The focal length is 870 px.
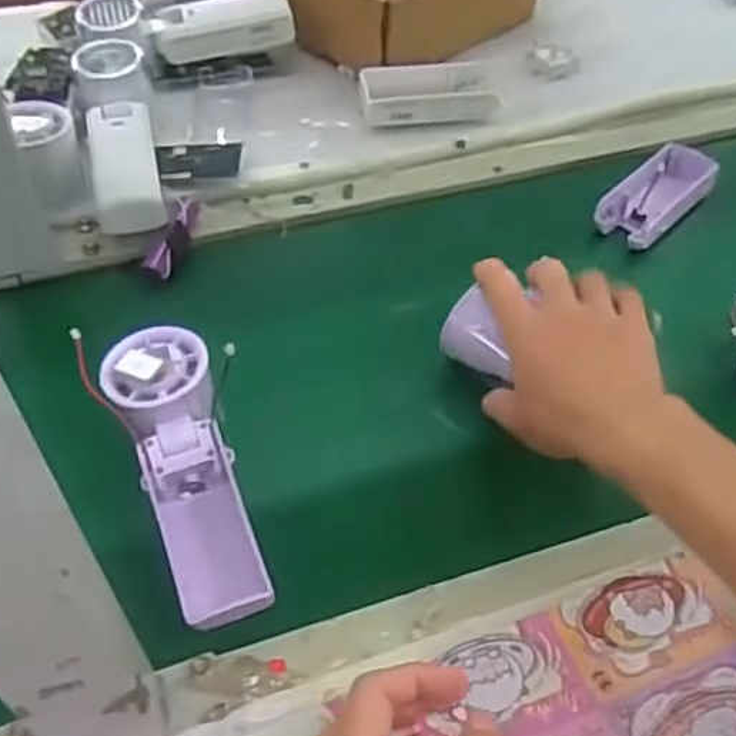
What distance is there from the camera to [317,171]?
0.662 metres

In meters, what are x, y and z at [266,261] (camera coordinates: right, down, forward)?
(-0.071, -0.073, 0.613)

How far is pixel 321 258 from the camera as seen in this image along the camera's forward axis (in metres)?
0.613

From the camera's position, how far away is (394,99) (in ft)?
2.258

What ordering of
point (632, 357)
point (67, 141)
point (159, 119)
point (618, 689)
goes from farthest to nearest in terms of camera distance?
point (159, 119)
point (67, 141)
point (632, 357)
point (618, 689)

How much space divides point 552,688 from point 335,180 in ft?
1.331

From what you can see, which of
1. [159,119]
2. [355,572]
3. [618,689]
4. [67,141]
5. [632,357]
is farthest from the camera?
[159,119]

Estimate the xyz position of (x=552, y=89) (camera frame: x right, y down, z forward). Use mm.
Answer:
(154, -232, 732)

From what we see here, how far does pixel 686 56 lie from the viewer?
0.760 meters

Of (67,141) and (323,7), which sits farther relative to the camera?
(323,7)

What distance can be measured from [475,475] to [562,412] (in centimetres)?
12.3

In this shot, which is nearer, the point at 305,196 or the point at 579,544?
the point at 579,544

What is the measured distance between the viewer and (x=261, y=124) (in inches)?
27.04

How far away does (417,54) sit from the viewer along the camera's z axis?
0.787 meters

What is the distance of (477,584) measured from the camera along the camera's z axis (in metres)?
0.443

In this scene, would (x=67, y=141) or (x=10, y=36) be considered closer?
(x=67, y=141)

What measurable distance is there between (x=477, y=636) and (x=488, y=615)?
0.013 metres

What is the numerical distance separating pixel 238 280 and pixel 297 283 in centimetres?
4.0

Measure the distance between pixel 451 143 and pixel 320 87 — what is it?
120 mm

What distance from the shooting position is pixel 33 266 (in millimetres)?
582

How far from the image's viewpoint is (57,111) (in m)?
0.610

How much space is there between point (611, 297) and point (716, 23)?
1.487 feet

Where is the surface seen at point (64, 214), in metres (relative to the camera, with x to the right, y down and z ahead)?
(-0.207, -0.105, 0.611)
